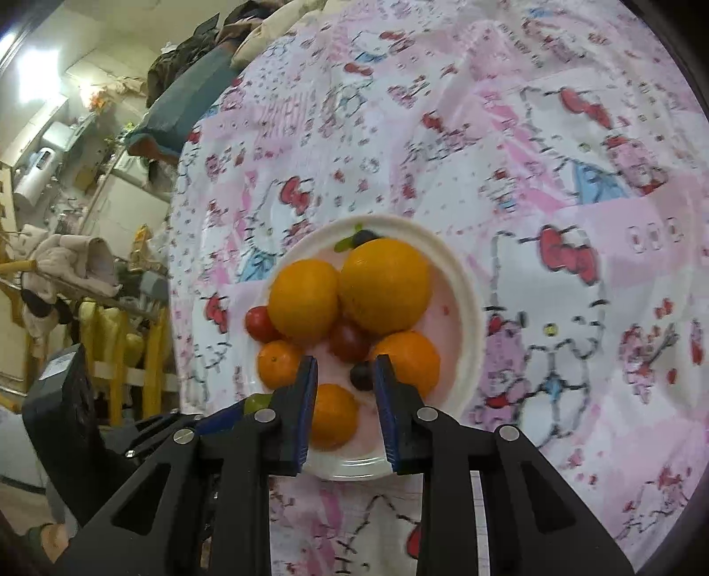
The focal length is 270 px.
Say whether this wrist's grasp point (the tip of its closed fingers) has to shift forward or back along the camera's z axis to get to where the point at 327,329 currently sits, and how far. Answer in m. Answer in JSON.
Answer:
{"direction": "forward", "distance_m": 0.065}

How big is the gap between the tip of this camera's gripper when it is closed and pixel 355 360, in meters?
0.062

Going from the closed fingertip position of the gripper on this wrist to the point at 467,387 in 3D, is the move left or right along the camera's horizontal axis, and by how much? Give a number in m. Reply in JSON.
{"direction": "right", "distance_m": 0.066}

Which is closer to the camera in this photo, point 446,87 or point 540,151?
point 540,151

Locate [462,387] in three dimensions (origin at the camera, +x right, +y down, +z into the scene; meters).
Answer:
(0.066, 0.051, 0.135)

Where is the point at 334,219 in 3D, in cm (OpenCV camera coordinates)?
(-0.8, -7.1, 24.8)

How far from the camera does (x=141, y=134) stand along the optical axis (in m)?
0.313

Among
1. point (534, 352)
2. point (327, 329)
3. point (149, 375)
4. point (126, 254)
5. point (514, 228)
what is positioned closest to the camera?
point (534, 352)

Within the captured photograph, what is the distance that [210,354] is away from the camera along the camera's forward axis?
0.270 metres

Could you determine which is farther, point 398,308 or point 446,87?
point 446,87

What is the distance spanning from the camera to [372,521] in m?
0.150

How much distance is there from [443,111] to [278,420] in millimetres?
277

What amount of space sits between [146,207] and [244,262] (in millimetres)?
2520

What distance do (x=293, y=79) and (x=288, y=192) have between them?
11.04 inches

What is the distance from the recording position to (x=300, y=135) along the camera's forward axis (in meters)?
0.324

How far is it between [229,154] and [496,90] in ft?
1.288

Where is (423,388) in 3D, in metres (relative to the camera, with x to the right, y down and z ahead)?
(0.046, 0.054, 0.148)

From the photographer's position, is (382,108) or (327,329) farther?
(382,108)

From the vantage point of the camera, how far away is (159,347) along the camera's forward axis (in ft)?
3.962

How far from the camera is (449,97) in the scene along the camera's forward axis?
0.205 metres

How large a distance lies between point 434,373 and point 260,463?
0.378ft

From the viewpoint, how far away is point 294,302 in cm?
18.6

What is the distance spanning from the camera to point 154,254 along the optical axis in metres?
1.611

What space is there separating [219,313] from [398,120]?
0.285m

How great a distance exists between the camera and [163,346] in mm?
1238

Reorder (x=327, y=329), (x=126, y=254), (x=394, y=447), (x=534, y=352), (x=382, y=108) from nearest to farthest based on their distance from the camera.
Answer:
(x=394, y=447), (x=534, y=352), (x=327, y=329), (x=382, y=108), (x=126, y=254)

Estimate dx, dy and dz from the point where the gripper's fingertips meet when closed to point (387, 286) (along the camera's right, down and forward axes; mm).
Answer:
(24, -42, 28)
